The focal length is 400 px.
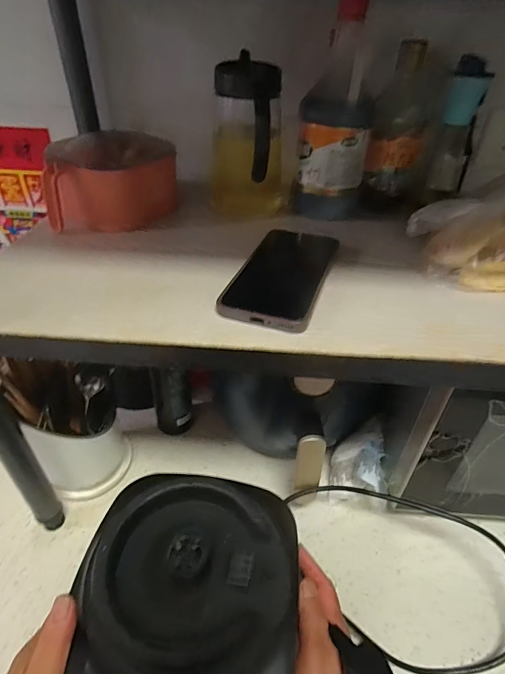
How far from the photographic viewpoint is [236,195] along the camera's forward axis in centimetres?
48.9

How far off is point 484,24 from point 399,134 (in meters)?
0.175

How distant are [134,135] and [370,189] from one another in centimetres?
29.5

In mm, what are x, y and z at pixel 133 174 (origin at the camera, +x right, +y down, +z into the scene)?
(-129, -175, 430)

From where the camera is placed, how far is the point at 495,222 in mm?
372

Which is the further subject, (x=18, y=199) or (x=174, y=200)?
(x=18, y=199)

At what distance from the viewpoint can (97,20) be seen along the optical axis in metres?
0.502

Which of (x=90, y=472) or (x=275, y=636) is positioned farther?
(x=90, y=472)

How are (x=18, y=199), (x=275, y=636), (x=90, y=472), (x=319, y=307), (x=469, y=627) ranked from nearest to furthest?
(x=275, y=636), (x=319, y=307), (x=469, y=627), (x=90, y=472), (x=18, y=199)

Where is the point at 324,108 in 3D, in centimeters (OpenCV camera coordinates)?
(7.9, -25.2, 44.0)

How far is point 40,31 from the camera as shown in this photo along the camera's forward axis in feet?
1.998

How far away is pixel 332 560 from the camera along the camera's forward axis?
501mm

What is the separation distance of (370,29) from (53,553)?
694 mm

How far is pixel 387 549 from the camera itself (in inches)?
20.29

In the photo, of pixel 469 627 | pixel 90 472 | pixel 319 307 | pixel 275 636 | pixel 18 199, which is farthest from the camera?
pixel 18 199

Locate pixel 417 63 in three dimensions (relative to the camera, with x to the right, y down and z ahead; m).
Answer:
(0.185, -0.305, 0.444)

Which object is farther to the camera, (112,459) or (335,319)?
(112,459)

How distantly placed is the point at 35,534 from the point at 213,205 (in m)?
0.479

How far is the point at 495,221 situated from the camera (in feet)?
1.219

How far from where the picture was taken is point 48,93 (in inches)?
25.85

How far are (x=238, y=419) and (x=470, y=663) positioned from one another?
0.374m

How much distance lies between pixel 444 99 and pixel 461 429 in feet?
1.241

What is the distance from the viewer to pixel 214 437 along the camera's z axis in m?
0.646
